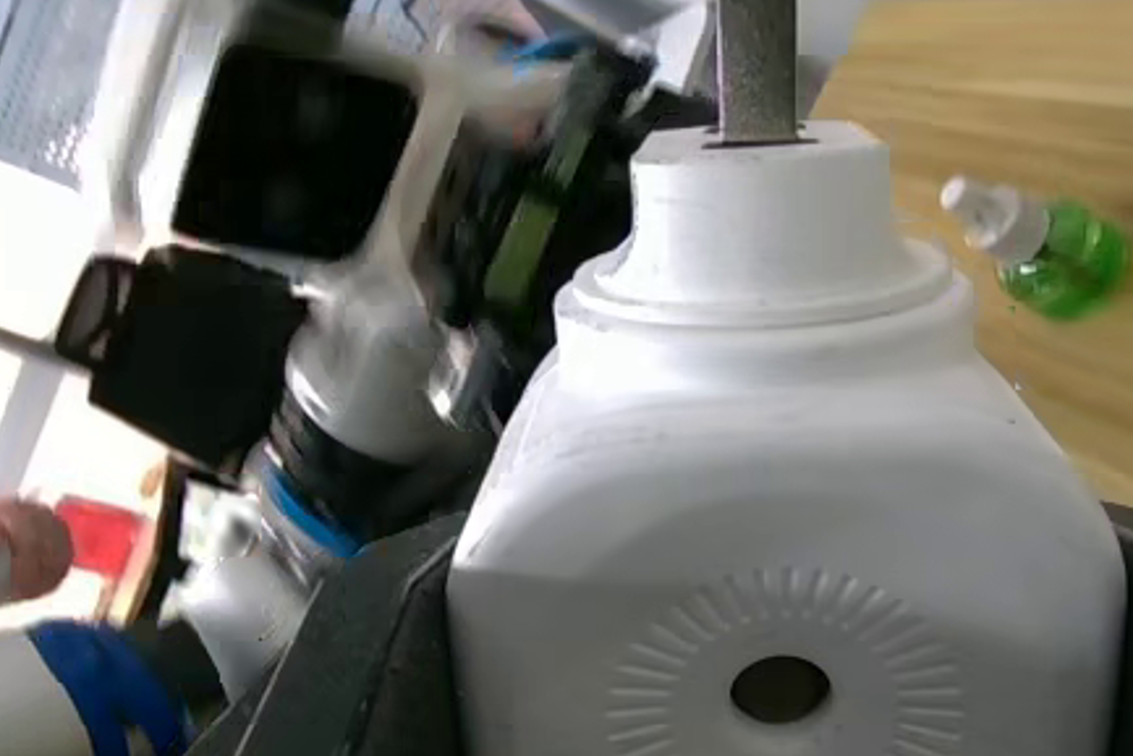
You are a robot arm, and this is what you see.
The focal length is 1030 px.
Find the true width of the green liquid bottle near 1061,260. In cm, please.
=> 3.7 centimetres
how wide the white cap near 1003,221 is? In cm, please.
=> 2.5 centimetres
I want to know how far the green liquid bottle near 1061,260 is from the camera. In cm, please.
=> 40.3 centimetres
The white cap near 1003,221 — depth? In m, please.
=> 0.394 metres
